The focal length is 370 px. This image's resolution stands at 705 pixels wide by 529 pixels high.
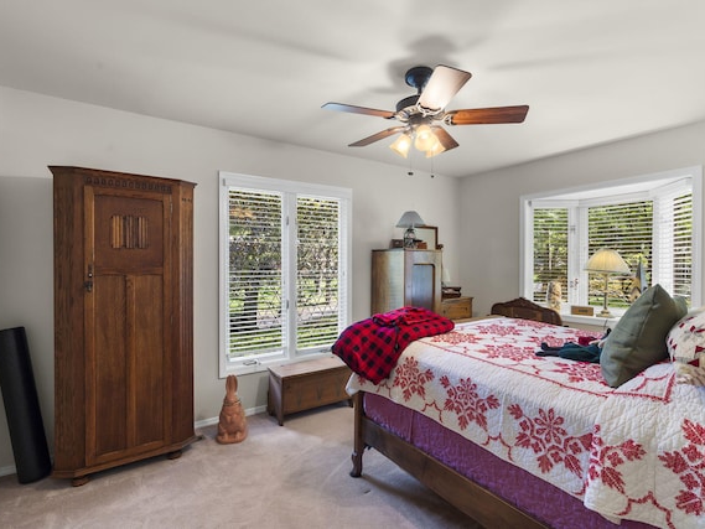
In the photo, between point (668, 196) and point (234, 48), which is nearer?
point (234, 48)

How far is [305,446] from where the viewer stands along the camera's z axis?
2811mm

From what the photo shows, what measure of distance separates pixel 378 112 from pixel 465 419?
1.64 meters

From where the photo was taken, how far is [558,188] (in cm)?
392

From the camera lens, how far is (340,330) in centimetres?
398

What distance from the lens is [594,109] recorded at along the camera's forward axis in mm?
2692

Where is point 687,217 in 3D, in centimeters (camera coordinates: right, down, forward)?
(296, -42, 325)

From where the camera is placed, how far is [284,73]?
7.37 feet

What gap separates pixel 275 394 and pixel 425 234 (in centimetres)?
255

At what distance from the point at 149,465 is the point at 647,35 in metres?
3.84

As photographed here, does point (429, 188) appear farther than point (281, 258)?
Yes

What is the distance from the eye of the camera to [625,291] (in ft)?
12.9

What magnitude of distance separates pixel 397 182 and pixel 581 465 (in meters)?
3.51

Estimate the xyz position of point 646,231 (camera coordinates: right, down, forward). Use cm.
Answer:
(299, -34, 375)

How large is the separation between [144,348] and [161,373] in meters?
0.21

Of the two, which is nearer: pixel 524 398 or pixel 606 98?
pixel 524 398

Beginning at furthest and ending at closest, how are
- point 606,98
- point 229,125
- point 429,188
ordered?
1. point 429,188
2. point 229,125
3. point 606,98

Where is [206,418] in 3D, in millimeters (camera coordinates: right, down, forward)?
(-1232, 1298, 3196)

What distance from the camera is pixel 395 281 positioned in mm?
3852

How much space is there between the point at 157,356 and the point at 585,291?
14.1 ft

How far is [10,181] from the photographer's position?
2.50 meters

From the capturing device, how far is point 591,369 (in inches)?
62.5

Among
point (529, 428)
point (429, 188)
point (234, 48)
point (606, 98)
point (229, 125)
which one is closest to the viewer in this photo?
point (529, 428)
